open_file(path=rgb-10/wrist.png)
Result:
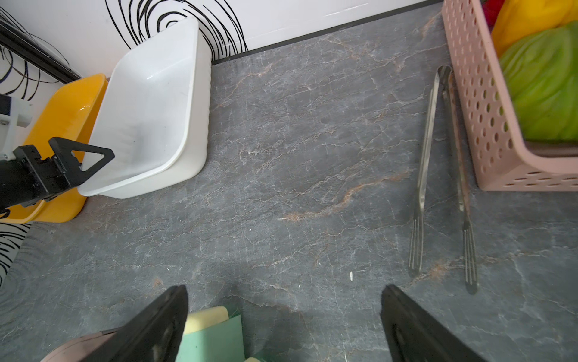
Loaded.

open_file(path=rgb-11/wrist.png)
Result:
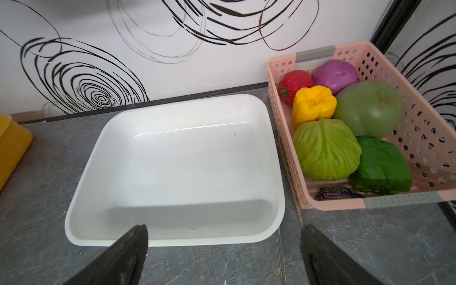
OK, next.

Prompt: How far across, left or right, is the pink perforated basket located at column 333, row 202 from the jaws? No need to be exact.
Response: 14 centimeters right.

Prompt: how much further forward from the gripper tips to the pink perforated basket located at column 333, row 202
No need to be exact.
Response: Roughly 8 centimeters.

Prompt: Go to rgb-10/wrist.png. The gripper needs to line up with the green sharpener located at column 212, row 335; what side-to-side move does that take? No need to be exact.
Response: Just about 7 centimeters left.

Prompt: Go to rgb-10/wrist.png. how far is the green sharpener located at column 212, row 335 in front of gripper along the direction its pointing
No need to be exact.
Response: 5 centimeters in the pointing direction.

